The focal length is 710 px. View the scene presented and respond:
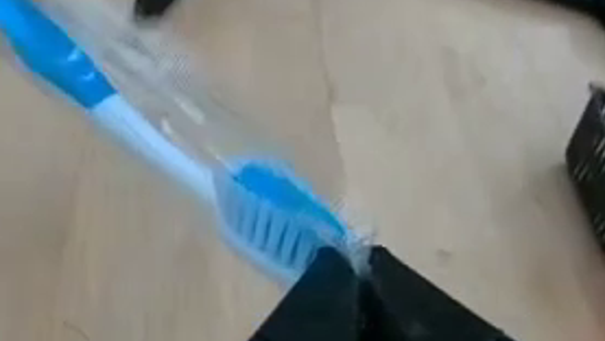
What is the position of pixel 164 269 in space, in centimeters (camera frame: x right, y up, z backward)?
(-6.1, -4.3, -30.9)

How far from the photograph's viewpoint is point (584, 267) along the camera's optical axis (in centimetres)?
41.8

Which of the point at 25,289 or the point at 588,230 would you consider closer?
the point at 25,289

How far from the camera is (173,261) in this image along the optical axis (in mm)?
313

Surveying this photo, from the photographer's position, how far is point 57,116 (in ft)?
1.13

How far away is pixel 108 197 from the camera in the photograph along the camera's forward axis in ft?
1.06

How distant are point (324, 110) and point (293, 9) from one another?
10.0 centimetres

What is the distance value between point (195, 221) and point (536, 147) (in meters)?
0.26

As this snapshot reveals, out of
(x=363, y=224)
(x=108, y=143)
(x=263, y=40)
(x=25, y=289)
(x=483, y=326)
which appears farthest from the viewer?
(x=263, y=40)

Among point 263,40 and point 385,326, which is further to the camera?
point 263,40

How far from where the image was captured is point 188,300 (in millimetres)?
303

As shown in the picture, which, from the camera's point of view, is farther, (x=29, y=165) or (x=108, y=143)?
(x=108, y=143)

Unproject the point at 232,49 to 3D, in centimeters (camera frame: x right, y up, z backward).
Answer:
(-4.4, 7.5, -43.3)

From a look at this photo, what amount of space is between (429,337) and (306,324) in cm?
1.3

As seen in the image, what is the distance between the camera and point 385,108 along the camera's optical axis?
1.476 ft

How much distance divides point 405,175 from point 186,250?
0.489 feet

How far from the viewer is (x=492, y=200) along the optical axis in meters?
0.43

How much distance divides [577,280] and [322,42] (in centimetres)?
21.7

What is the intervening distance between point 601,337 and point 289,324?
1.161 ft

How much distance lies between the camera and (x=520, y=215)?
16.89 inches

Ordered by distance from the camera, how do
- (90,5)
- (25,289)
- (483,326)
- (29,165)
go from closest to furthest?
(483,326)
(25,289)
(29,165)
(90,5)

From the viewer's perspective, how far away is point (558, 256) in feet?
1.36

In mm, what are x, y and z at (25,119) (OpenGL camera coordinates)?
(-134, 25, -334)
